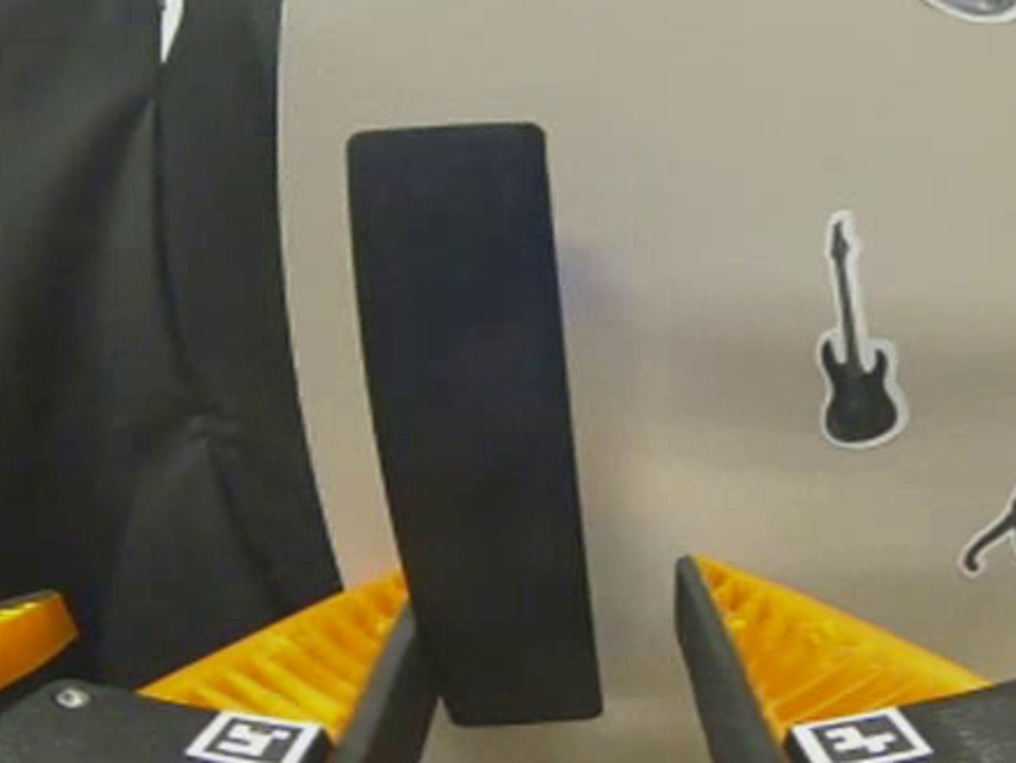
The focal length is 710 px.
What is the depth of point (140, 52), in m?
0.593
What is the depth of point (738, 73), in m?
0.148
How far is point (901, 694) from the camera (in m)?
0.083
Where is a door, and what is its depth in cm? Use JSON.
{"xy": [977, 360], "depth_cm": 14.5}
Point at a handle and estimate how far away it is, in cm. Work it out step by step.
Pixel: (467, 430)
Edges: (376, 437), (570, 417)
Apparent size = √((570 - 376)² + (437 - 417)²) = 195 px
Actual size ≈ 3.5 cm
Distance = focal length · actual size / apparent size = 710 · 3.5 / 195 = 12.7 cm
